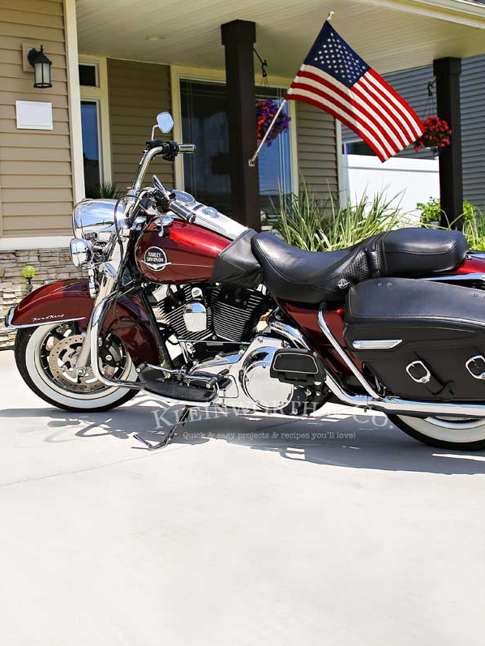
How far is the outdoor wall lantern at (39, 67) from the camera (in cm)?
621.1
